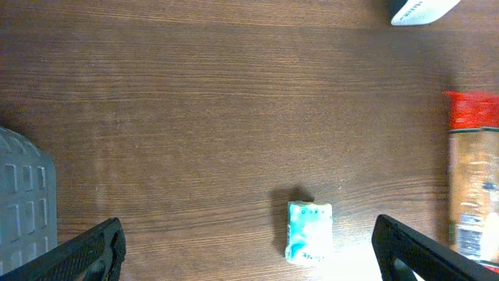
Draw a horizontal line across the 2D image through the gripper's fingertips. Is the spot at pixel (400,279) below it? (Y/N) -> Y
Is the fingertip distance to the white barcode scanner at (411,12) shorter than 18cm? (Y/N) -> N
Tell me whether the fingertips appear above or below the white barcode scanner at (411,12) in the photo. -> below
